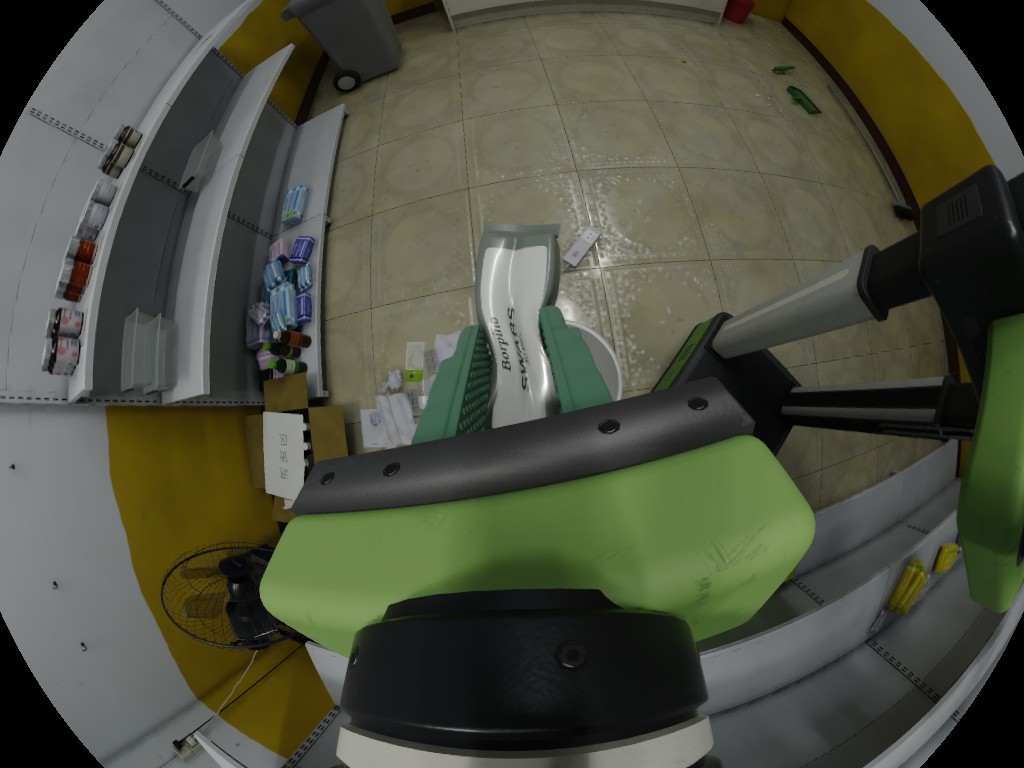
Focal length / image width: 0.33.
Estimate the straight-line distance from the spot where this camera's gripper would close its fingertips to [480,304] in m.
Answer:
0.03

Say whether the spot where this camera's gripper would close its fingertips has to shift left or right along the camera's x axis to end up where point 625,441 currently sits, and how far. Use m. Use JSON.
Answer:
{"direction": "right", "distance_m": 0.021}

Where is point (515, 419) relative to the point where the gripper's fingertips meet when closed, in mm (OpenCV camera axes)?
(1, 45, -5)

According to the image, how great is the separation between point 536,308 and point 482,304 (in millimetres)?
31

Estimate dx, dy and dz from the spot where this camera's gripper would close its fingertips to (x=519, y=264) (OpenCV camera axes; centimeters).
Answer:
(0.3, -4.5, 0.9)

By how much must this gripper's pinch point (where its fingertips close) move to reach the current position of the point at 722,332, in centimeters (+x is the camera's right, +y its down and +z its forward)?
(63.4, -12.9, 69.1)

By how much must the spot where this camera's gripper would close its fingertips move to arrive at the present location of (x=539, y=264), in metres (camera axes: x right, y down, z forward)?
(0.015, -0.042, 0.002)

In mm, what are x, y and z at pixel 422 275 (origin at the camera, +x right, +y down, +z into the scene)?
(-385, -467, 1369)

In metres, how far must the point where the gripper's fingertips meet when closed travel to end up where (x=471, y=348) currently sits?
0.04

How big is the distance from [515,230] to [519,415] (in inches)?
4.76

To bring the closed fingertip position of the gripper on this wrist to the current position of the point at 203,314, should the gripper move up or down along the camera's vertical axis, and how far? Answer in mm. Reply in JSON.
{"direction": "up", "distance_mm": 191}

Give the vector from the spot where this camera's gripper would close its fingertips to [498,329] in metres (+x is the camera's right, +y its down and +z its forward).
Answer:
(-0.009, -0.003, -0.003)

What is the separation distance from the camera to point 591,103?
130.0 cm

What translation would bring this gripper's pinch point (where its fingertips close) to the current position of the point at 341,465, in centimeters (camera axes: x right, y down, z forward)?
(-4.7, 4.8, -10.3)

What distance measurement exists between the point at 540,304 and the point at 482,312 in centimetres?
3.2

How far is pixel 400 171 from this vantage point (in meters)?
1.42

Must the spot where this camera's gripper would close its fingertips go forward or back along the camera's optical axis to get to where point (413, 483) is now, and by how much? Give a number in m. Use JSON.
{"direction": "back", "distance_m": 0.115}

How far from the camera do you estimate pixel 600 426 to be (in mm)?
69

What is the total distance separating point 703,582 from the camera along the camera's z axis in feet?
0.12

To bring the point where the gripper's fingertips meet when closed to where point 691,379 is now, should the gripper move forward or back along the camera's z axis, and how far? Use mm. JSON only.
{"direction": "forward", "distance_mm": 760}
